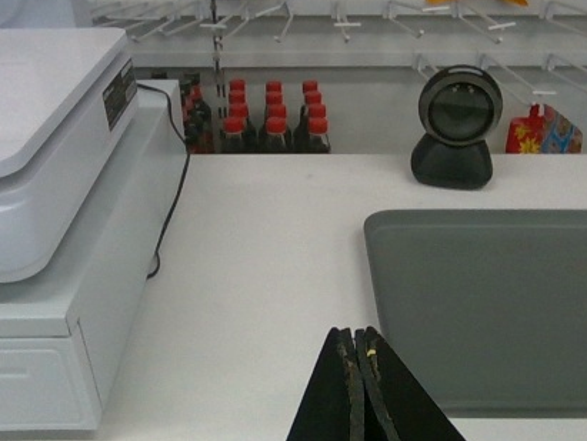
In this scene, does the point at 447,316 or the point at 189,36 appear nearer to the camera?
the point at 447,316

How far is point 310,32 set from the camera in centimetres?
110.4

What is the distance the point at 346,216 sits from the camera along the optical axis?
2.051 ft

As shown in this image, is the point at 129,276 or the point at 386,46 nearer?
the point at 129,276

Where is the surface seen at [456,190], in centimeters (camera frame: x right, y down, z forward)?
(19.0, -3.5, 67.2)

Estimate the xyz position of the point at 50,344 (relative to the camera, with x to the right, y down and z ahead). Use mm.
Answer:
(-136, 70, 325)

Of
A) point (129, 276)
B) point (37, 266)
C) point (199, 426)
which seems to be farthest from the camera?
point (129, 276)

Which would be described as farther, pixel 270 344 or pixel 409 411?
pixel 270 344

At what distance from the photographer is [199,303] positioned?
1.637 feet

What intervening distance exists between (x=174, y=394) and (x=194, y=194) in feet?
0.983

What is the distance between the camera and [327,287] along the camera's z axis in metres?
0.518

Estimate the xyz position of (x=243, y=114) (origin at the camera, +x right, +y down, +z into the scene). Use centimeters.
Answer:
(-8.4, -17.9, 98.1)

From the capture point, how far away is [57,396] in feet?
1.137

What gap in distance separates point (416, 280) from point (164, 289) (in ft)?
0.736

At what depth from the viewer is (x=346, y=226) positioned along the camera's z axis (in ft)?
1.992

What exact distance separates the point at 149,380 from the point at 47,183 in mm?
168

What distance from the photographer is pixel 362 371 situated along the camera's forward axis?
0.088 m

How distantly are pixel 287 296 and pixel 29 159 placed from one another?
0.258 metres

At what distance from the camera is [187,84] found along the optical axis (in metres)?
1.069

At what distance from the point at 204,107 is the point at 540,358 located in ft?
2.832

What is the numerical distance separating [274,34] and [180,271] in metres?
0.702

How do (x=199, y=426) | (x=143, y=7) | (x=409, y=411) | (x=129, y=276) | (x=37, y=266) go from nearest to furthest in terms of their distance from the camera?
1. (x=409, y=411)
2. (x=37, y=266)
3. (x=199, y=426)
4. (x=129, y=276)
5. (x=143, y=7)

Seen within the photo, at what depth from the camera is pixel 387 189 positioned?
678 mm
